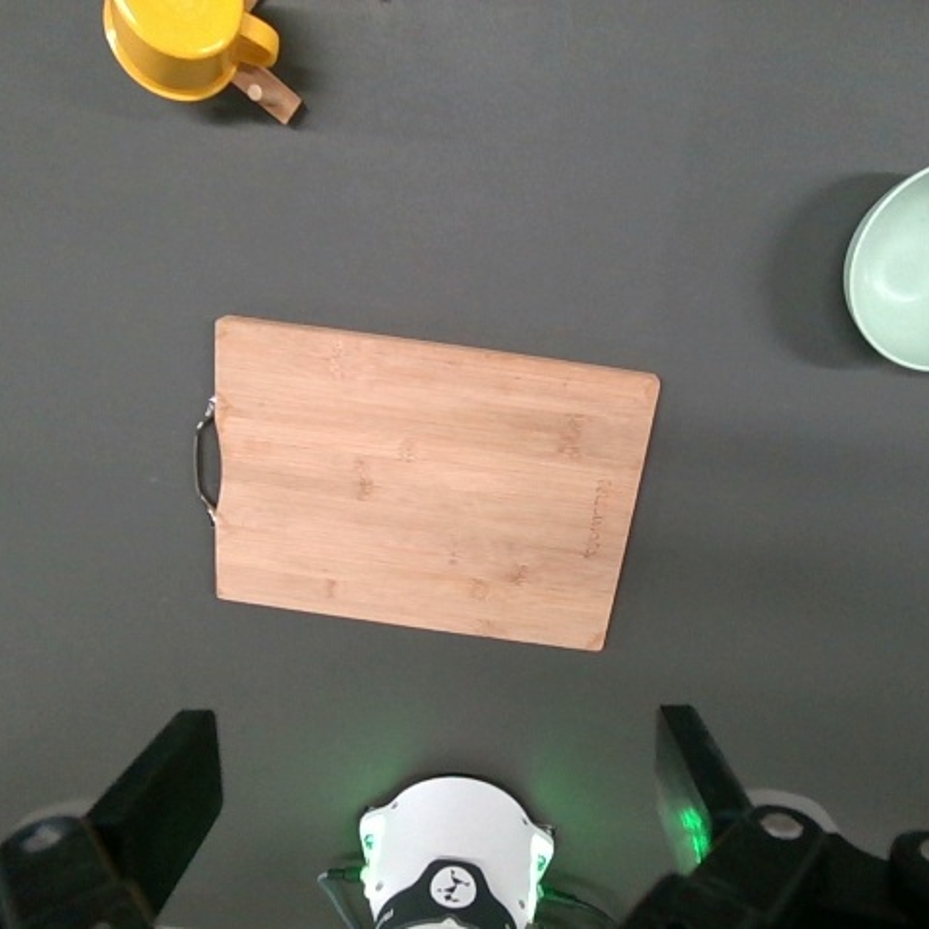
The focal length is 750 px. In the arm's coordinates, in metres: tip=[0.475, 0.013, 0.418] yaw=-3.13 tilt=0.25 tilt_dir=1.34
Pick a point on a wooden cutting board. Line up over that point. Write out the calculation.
Wooden cutting board: at (424, 484)
Going straight down, the gripper lands at: (505, 374)
Offset right in the image ≈ -0.064 m
Offset up in the image ≈ -0.087 m
Image right, in the arm's axes = (cos(yaw), sin(yaw)) = (cos(-3.13), sin(-3.13)) = (-1.000, -0.012)
Image up, in the arm's axes = (-sin(yaw), cos(yaw)) = (0.012, -1.000)
Move = offset right × image right + offset up × image up = -0.064 × (-1.000, -0.012) + (-0.087) × (0.012, -1.000) = (0.063, 0.088) m
Goal = tip + move = (0.475, 0.013) + (0.063, 0.088) = (0.538, 0.101) m
Length of the move = √(0.063² + 0.088²) = 0.108 m
Lined up before moving (within 0.02 m)? 0.108 ≥ 0.02, so no
